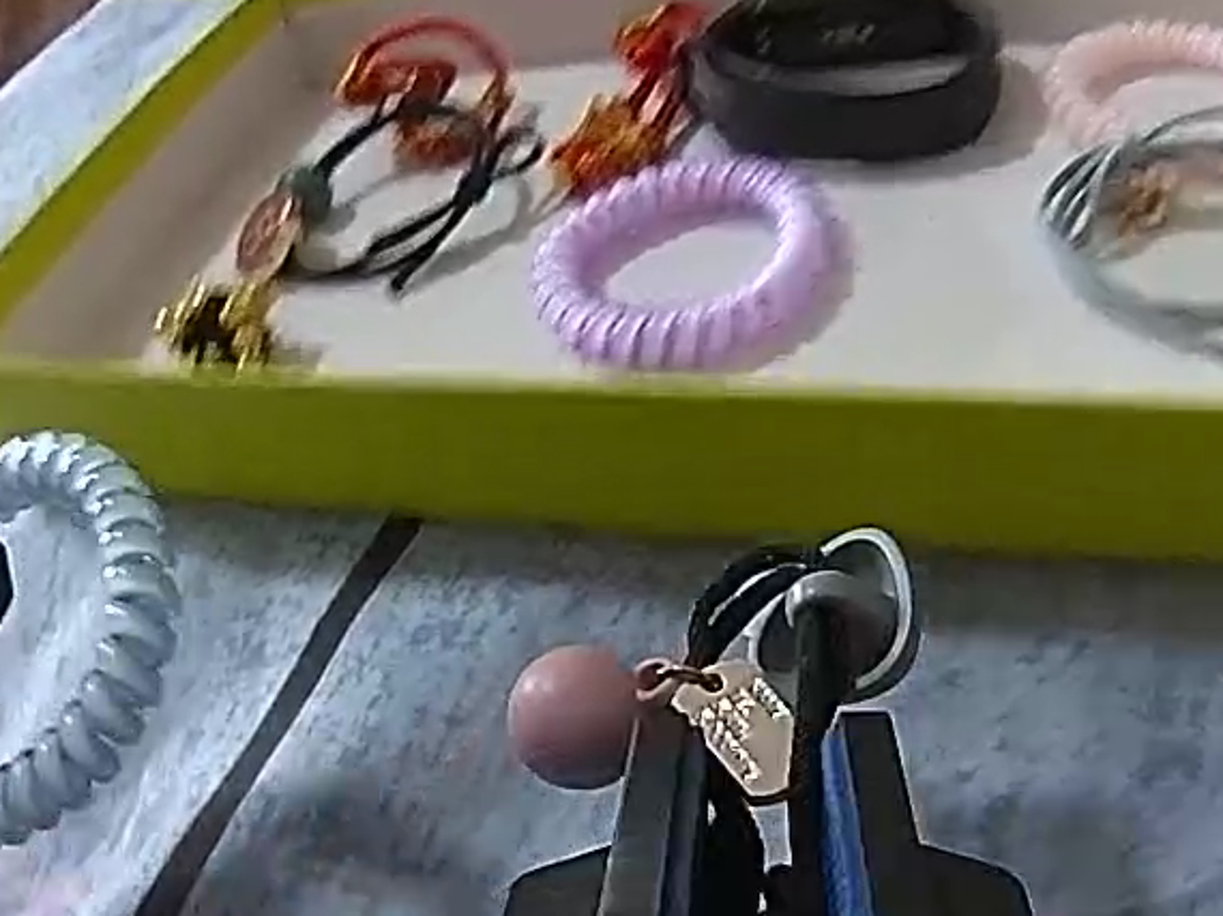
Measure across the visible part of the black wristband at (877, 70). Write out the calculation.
Actual size ≈ 6.2 cm
Endpoints: (685, 70), (1000, 70)
Size in the image = 1000 − 685 = 315 px
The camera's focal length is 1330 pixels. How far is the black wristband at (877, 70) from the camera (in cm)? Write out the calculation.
Distance from the camera = focal length × actual size / size in the image = 1330 × 6.2 / 315 = 26.2 cm
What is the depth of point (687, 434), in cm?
17.4
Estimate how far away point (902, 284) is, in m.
0.22
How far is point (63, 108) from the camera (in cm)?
35.9
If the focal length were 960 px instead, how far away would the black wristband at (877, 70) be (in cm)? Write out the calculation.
Distance from the camera = focal length × actual size / size in the image = 960 × 6.2 / 315 = 18.9 cm
